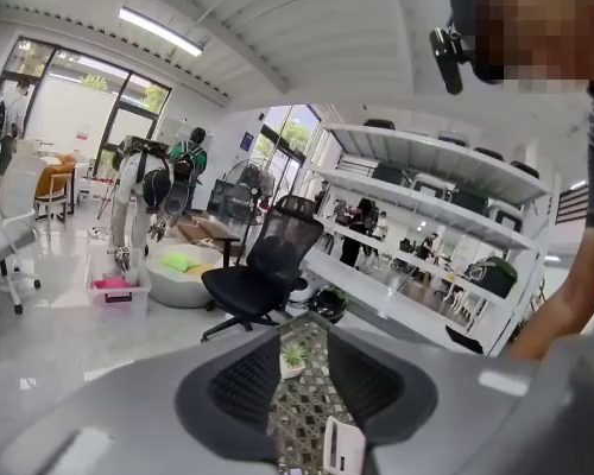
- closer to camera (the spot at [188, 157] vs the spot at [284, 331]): the spot at [284, 331]
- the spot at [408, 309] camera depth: 1.2 m
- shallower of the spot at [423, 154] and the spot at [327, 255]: the spot at [423, 154]
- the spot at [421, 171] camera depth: 1.5 m
